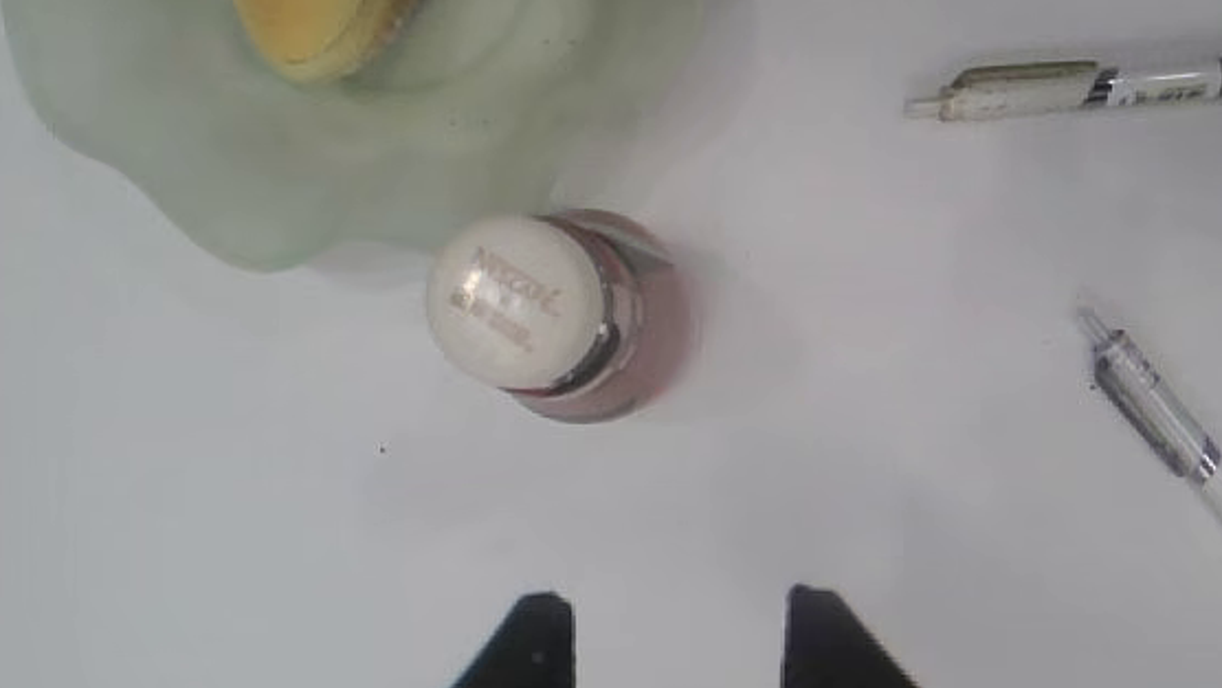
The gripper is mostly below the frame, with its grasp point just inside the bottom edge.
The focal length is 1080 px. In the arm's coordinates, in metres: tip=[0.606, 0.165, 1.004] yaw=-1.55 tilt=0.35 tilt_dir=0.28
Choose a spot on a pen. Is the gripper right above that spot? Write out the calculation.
Pen: at (1126, 376)
Spot straight below the gripper: (734, 463)
Offset right in the image ≈ 0.122 m
Offset up in the image ≈ 0.029 m
Image right, in the arm's axes = (cos(yaw), sin(yaw)) = (cos(-1.55), sin(-1.55)) = (0.021, -1.000)
Image up, in the arm's axes = (-sin(yaw), cos(yaw)) = (1.000, 0.021)
Move = offset right * image right + offset up * image up = 0.122 * (0.021, -1.000) + 0.029 * (1.000, 0.021) = (0.032, -0.121) m
Target = tip + move = (0.606, 0.165) + (0.032, -0.121) = (0.638, 0.044) m
Distance to move = sqrt(0.032^2 + (-0.121)^2) = 0.125 m
Lined up (within 0.02 m)? 0.125 >= 0.02, so no
